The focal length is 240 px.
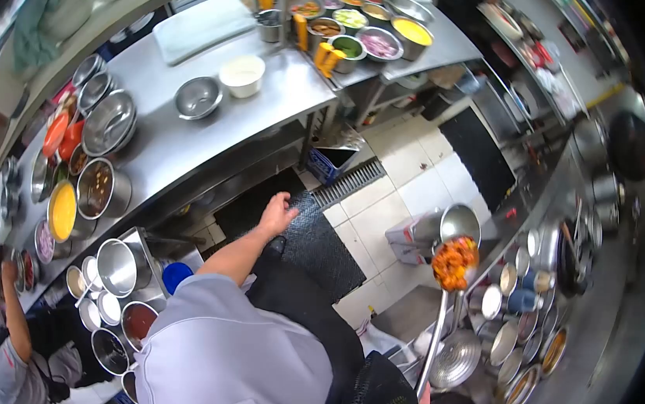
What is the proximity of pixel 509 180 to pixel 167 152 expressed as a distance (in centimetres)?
258.9

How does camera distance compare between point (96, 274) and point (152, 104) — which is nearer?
point (96, 274)

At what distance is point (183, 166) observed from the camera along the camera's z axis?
0.63 metres

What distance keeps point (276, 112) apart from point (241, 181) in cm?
65.2

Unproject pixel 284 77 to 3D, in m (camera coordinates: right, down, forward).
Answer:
(-0.125, -0.432, 0.745)

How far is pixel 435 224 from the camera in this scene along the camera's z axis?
1171 mm

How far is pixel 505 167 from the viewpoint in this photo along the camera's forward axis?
5.940 ft

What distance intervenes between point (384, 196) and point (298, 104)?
107.8 centimetres

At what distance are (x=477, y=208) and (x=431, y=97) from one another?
37.61 inches

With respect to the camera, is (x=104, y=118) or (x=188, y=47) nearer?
(x=104, y=118)

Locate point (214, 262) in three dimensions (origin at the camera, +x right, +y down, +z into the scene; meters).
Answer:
(-0.193, 0.108, 0.391)

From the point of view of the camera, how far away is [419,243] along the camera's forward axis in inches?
44.80

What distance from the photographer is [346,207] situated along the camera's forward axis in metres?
1.55

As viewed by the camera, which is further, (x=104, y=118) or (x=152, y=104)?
(x=152, y=104)

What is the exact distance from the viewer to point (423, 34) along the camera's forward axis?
71.9 centimetres

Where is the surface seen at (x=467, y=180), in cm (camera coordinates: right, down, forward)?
(121.4, -19.2, 174.5)

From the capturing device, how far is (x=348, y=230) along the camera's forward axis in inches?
60.51

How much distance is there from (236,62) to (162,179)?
0.44m

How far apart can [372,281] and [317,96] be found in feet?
3.90

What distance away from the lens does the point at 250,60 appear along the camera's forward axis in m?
0.65

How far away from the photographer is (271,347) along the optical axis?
17.2 cm
